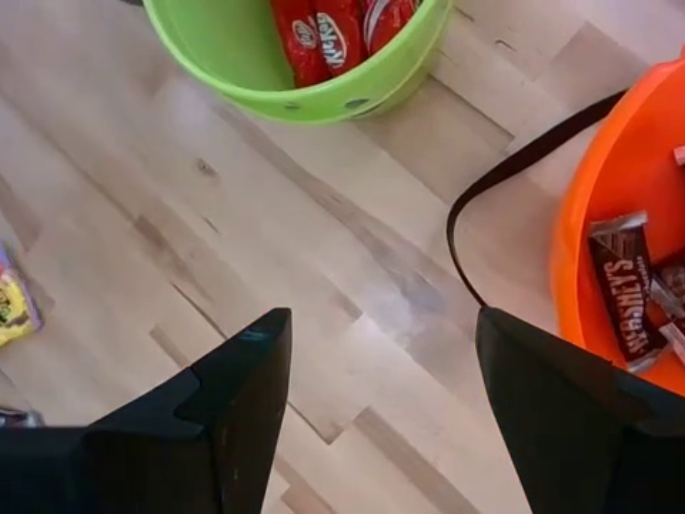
Prompt: Are the parallel jaws to the right of the red candy bar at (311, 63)?
A) Yes
B) No
Response: A)

Prompt: For the gripper to move toward the red candy bar, is the correct image-space direction up or down?
A) down
B) up
Response: B)

